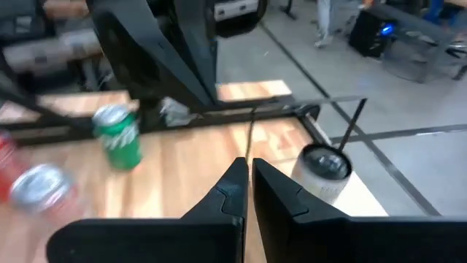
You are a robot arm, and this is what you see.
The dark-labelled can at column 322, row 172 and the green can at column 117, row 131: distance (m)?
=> I'd say 0.330 m.
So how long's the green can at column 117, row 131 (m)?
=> Estimated 0.128 m.
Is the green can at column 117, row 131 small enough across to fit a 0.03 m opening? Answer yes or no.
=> no
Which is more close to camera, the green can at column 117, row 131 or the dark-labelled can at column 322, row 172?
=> Pretty sure it's the dark-labelled can.
